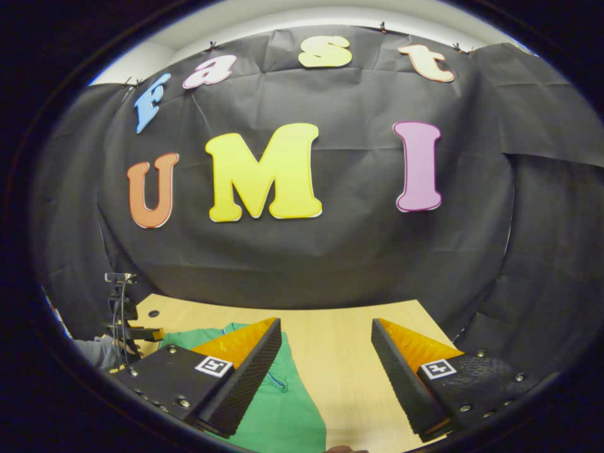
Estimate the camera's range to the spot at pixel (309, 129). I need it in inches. about 21.0 in
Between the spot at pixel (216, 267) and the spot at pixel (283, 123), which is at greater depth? the spot at pixel (216, 267)
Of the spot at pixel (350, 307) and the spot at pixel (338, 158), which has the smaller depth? the spot at pixel (338, 158)
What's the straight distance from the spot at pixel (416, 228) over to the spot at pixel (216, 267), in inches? about 26.0 in
